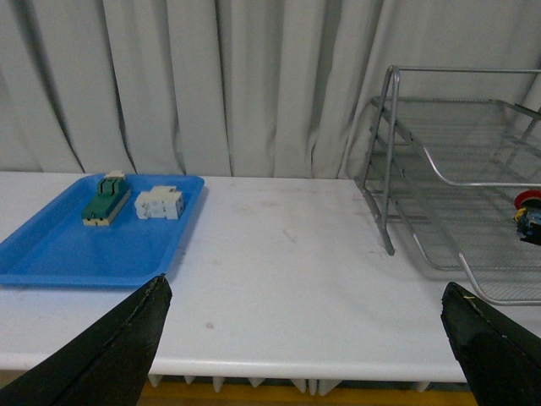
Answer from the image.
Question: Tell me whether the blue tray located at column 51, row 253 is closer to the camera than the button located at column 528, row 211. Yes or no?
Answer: No

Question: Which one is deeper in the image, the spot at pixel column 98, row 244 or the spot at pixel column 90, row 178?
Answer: My answer is the spot at pixel column 90, row 178.

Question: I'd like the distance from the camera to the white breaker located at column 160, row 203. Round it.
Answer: Roughly 60 cm from the viewpoint.

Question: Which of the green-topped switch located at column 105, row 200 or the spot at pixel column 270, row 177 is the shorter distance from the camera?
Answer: The green-topped switch located at column 105, row 200 is nearer the lens.

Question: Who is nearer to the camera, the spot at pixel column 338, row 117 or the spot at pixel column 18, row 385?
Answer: The spot at pixel column 18, row 385, by the look of it.

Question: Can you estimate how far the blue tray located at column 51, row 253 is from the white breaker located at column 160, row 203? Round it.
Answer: I'd say 19 cm.

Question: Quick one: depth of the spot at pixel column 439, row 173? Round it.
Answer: Estimated at 41 cm.

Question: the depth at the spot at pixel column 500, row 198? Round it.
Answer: Approximately 70 cm.

